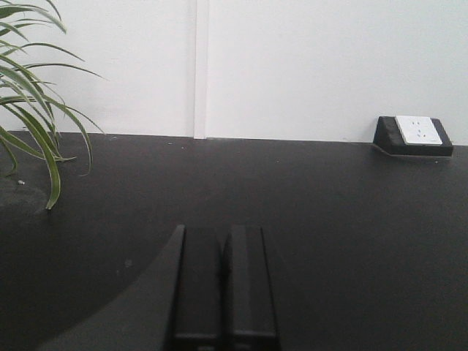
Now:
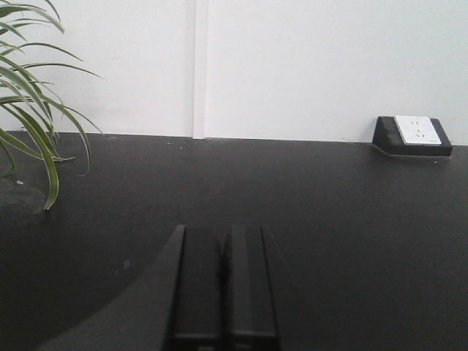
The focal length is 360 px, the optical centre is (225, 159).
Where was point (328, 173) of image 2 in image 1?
[329, 173]
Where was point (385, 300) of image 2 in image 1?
[384, 299]
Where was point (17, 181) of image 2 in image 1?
[19, 181]
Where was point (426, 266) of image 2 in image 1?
[426, 266]
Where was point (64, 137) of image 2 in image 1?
[66, 137]
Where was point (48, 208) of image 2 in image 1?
[50, 208]
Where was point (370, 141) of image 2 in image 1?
[371, 141]
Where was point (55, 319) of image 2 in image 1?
[56, 318]
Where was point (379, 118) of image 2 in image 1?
[380, 118]
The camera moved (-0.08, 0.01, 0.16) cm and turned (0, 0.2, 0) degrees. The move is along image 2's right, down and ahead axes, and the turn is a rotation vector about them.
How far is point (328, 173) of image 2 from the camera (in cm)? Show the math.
Match in image 1: (329, 173)
Lens distortion: small
With the camera's turn undone = (329, 173) rotated by (0, -0.2, 0) degrees = (328, 173)
Parallax in x = 328 - 328 = 0 px, too small to triangulate
Depth: about 68.7 cm
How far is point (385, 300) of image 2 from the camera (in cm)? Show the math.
Match in image 1: (384, 299)
Lens distortion: small
With the camera's turn undone = (384, 299) rotated by (0, -0.2, 0) degrees = (383, 299)
Parallax in x = 383 - 385 = -2 px, too small to triangulate
Depth: about 36.6 cm
